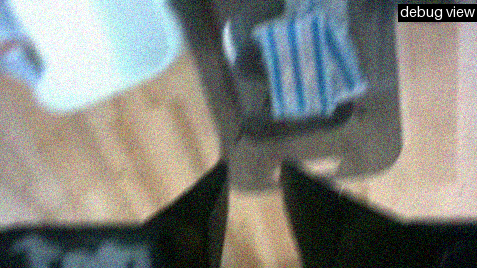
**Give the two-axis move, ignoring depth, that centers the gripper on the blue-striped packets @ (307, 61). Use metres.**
About 0.050 m right and 0.040 m up.

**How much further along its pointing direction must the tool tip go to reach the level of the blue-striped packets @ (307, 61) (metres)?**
I'd say 0.122 m.

